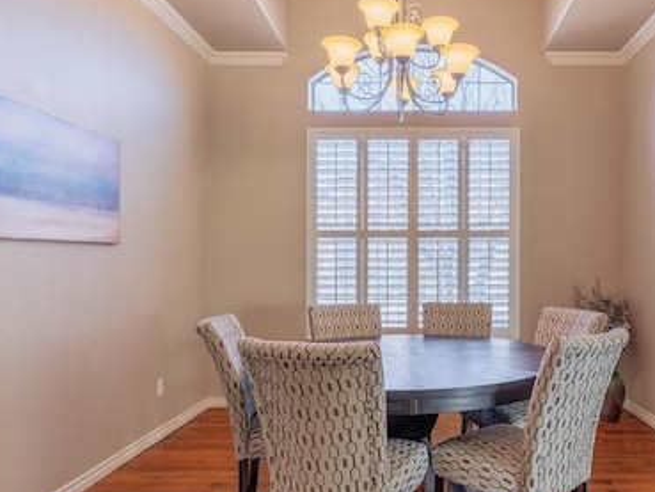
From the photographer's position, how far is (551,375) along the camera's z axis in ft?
5.55

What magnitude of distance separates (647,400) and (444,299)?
5.75 ft

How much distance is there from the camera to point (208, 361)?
4689 mm

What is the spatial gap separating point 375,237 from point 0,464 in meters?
2.90

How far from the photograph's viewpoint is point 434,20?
101 inches

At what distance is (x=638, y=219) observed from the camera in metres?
3.86

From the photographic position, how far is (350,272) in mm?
4545

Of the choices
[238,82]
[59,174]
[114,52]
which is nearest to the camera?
[59,174]

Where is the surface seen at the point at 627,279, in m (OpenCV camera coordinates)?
(2.47, 0.28, 4.02)

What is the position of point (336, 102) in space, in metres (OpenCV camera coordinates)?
(0.11, -1.23, 4.63)

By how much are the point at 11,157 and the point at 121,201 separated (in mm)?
896

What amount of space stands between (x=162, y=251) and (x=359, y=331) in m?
1.50

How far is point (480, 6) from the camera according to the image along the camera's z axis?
4.44 meters

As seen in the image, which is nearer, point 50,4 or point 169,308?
point 50,4

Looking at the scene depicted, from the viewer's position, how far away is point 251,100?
186 inches

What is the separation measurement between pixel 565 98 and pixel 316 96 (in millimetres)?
2124

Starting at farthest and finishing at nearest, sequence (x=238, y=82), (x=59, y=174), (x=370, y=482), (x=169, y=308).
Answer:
(x=238, y=82) > (x=169, y=308) > (x=59, y=174) > (x=370, y=482)

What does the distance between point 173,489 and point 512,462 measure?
1955mm

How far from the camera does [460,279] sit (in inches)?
172

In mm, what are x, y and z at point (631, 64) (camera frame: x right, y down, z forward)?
(2498, -1492, 4066)

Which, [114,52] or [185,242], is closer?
[114,52]

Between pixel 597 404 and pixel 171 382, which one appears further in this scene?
pixel 171 382

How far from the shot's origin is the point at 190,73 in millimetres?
4418
